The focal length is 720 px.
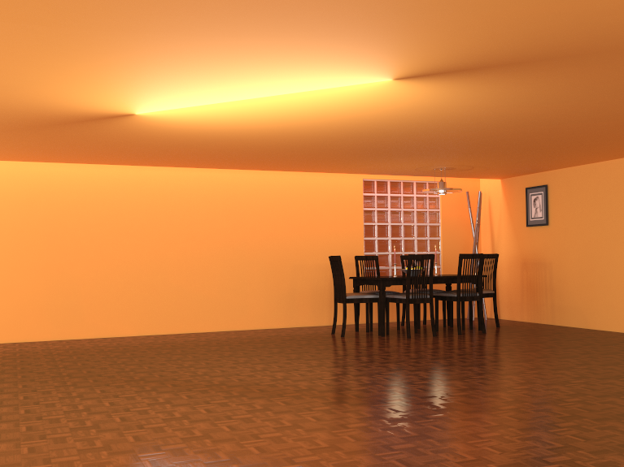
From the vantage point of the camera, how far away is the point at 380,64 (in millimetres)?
3547

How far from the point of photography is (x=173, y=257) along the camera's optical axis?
7658mm

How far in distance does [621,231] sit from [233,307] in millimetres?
4067

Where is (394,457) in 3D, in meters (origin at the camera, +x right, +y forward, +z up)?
(0.31, 2.73, -0.86)

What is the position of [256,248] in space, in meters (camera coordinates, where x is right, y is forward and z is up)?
(-0.61, 8.01, -0.17)

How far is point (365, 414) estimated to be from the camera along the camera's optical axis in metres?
3.50

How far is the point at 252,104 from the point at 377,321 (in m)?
4.67

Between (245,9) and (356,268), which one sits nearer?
(245,9)

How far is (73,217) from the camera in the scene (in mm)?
7291

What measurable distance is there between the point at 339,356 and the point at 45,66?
3.16 m

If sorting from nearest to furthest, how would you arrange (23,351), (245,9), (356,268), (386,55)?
(245,9) < (386,55) < (23,351) < (356,268)

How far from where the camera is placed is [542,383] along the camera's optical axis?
4.27 m

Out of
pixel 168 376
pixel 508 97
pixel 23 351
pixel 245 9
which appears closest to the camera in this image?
pixel 245 9

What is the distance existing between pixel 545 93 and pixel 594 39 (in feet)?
3.46

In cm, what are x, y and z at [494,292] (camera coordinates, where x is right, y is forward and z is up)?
(197, 775, -64)

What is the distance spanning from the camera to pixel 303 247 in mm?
8232

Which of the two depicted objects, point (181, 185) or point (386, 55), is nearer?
point (386, 55)

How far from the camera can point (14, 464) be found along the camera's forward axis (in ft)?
8.96

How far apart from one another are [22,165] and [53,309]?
1.45 m

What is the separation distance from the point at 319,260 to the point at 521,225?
2.41m

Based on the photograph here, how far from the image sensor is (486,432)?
310 centimetres

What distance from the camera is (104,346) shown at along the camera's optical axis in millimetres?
6595

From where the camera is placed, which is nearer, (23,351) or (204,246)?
(23,351)
